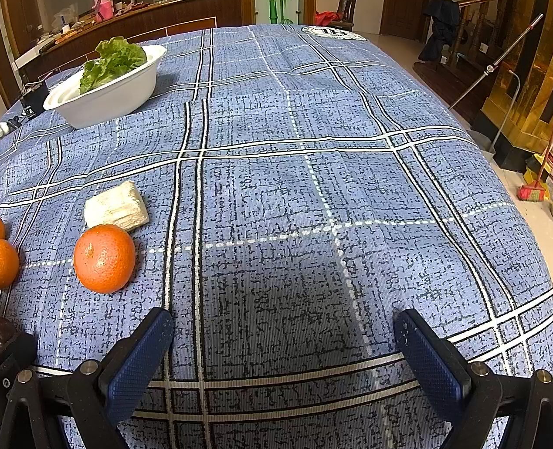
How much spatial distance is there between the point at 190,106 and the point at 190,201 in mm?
105

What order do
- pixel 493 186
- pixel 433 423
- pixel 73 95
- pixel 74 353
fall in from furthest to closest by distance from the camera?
pixel 73 95 > pixel 493 186 > pixel 74 353 > pixel 433 423

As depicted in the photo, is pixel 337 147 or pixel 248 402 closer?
pixel 248 402

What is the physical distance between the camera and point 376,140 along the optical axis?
0.185 metres

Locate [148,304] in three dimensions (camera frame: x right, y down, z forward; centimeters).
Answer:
(-6.2, 3.8, 11.4)

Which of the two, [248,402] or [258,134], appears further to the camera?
[258,134]

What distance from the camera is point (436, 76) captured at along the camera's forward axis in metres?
2.010

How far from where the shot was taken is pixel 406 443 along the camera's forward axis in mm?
70

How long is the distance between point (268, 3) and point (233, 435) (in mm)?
1321

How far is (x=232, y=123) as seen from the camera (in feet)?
0.670

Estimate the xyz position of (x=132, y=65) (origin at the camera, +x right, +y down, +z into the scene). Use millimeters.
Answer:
(-143, -158, 202)

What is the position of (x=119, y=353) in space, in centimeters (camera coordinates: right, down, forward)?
(-5.1, 4.1, 6.8)

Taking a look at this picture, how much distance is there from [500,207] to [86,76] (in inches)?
15.25

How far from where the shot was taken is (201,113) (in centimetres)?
20.9

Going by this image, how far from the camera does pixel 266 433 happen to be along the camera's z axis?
80 mm

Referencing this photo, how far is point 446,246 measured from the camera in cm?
12.4

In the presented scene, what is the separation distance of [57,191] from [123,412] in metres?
0.199

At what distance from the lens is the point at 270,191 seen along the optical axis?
0.505 ft

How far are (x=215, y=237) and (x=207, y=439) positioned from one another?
0.323 feet

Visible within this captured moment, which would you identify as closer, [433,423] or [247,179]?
[433,423]

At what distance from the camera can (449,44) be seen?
6.208ft

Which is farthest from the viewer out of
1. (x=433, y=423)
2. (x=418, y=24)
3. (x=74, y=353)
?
(x=418, y=24)

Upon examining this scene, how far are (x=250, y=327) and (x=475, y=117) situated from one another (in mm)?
2217
